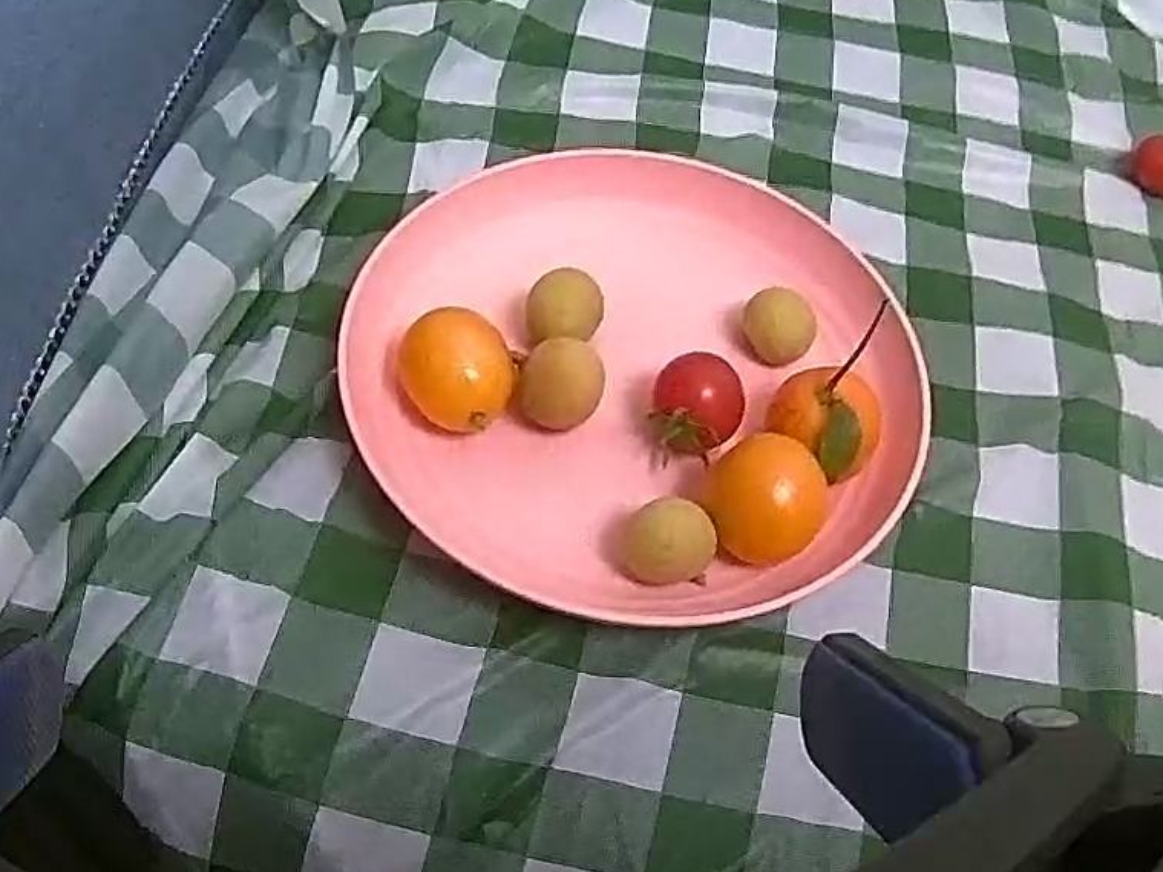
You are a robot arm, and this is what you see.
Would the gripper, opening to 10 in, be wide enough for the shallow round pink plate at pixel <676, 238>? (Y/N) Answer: Y.
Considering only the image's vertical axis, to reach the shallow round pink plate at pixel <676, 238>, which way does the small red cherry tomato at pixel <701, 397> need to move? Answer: up
